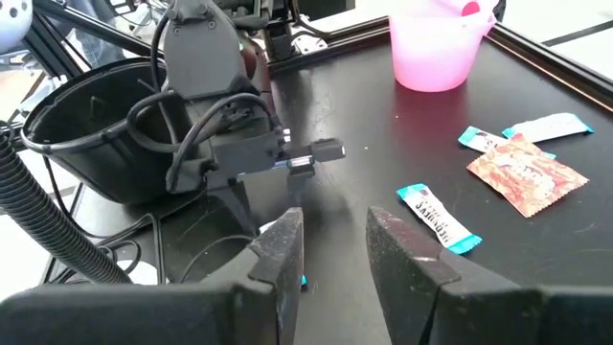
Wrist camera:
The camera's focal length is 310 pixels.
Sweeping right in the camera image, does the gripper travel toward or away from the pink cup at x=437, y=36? Toward
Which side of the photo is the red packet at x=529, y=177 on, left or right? Right
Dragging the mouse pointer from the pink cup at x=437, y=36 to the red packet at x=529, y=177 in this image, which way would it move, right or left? Right
